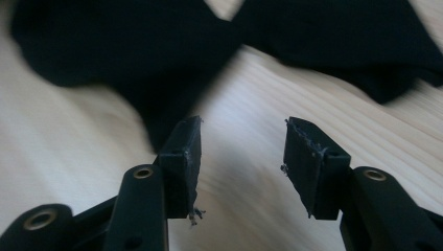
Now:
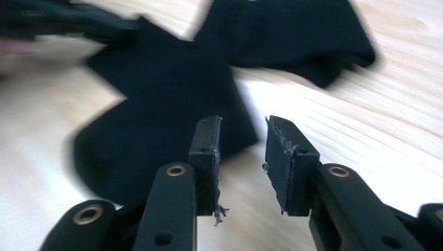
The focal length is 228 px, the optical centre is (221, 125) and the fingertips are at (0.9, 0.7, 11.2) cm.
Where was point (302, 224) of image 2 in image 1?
out of view
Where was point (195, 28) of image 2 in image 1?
[235, 9]
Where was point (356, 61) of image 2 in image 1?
[428, 77]
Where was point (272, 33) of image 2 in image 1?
[327, 31]
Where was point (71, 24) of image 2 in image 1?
out of view
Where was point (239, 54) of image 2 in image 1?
[288, 49]
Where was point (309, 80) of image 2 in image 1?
[364, 91]
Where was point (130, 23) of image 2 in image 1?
out of view
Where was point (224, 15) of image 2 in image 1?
[271, 0]
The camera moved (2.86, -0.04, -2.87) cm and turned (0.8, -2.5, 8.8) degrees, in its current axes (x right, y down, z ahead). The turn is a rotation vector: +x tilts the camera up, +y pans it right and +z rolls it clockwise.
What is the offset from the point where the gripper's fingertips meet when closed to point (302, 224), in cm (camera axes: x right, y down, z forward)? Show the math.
Match in image 1: out of view, so can't triangulate
Depth: about 13.1 cm
Right of the camera = (x - centre x) * depth / focal length = (302 - 221) * 13.1 / 228 = 4.7 cm
Down from the camera = (y - centre y) * depth / focal length = (224 - 125) * 13.1 / 228 = 5.7 cm
Offset = (right, down, depth) - fingertips = (4.7, 5.7, 13.1) - (0.9, 0.7, 11.2) = (3.8, 5.0, 1.9) cm
Between the fingers? no
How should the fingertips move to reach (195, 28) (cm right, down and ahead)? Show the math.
Match in image 1: (235, 9)
Lens distortion: small
With the camera's turn undone = (235, 9) rotated by (-0.8, 2.5, -8.8) degrees = (227, 11)
Disparity in x = 227 - 195 = 32 px
Pixels from centre = 227 - 221 = 6 px
Depth = (focal length * move right - pixels from centre * move ahead) / disparity = (228 * 2.86 - 6 * (-2.87)) / 32 = (652.08 - (-17.22)) / 32 = 669.3 / 32 = 20.9 cm
Right of the camera = (x - centre x) * depth / focal length = (195 - 221) * 20.9 / 228 = -2.4 cm
Down from the camera = (y - centre y) * depth / focal length = (28 - 125) * 20.9 / 228 = -8.9 cm
Offset = (right, down, depth) - fingertips = (-2.4, -8.9, 20.9) - (0.9, 0.7, 11.2) = (-3.3, -9.6, 9.7) cm
Between the fingers? no
